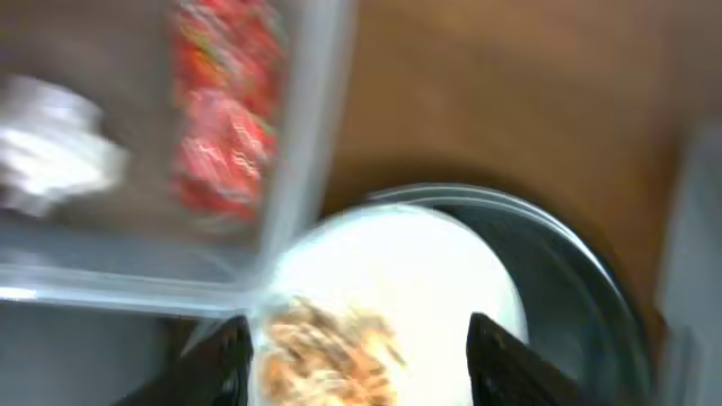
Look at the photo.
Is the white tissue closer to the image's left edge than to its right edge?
yes
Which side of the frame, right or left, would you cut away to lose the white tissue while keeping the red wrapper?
left
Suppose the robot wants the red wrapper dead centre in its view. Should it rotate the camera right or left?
left
